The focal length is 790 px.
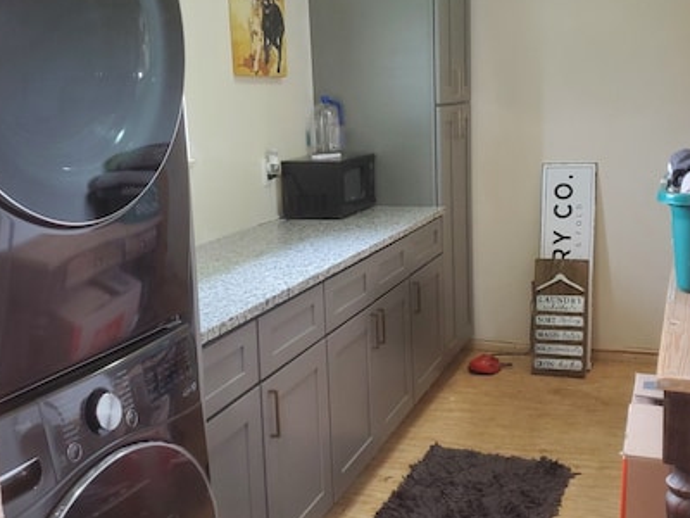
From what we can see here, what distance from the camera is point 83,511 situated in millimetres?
1215

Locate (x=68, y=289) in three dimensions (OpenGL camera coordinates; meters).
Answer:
(-0.40, -0.04, -1.15)

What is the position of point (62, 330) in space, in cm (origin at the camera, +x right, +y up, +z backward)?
(-41, -10, -116)

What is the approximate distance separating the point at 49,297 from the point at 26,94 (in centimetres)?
28

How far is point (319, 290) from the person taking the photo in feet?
7.97

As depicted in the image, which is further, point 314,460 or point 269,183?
point 269,183

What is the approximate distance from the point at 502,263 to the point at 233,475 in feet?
8.09

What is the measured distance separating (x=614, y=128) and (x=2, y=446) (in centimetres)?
336

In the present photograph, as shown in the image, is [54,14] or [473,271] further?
[473,271]

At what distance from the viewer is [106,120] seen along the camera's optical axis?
1227mm

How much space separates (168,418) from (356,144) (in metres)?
2.49

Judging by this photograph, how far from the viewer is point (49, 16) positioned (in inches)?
43.1

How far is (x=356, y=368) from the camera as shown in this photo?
274 centimetres

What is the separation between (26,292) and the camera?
1080mm

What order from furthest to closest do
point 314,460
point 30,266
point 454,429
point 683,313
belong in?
1. point 454,429
2. point 314,460
3. point 683,313
4. point 30,266

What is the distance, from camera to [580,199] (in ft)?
12.7

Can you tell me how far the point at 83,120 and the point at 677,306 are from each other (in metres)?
1.42

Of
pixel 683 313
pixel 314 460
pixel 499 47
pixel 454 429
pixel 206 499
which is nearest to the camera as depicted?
pixel 206 499

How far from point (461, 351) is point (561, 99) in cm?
140

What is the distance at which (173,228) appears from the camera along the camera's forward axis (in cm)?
141

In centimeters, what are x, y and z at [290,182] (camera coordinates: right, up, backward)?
(-23, 33, -335)

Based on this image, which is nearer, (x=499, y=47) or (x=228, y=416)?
(x=228, y=416)

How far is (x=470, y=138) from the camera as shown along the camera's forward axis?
4.04 metres
